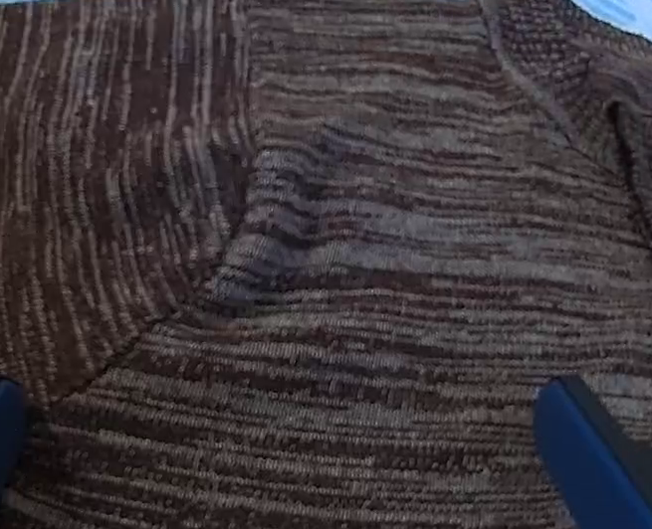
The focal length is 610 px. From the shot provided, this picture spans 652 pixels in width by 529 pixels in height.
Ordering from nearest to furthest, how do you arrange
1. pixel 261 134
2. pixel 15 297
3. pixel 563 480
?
1. pixel 563 480
2. pixel 15 297
3. pixel 261 134

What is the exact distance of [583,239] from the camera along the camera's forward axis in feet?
0.485

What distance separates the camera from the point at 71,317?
0.116m

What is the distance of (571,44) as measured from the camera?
0.637ft

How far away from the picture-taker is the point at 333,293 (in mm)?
128

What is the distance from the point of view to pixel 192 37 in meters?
0.170

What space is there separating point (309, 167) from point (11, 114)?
83 millimetres

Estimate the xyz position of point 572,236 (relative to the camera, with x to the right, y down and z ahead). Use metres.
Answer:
(0.063, -0.006, 0.147)

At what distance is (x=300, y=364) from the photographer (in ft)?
0.383

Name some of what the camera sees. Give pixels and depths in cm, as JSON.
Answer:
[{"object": "sweater", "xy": [295, 325], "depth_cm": 12.1}]

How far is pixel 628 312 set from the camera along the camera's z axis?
136 mm

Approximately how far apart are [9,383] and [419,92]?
0.430 ft

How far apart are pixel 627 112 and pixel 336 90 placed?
9.8cm

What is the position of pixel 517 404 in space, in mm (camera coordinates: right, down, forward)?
(39, 29, 118)

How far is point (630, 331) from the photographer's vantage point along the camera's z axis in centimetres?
13.3

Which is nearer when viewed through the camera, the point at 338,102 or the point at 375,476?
the point at 375,476

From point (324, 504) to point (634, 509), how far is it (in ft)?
0.173

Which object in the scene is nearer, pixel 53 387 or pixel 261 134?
pixel 53 387
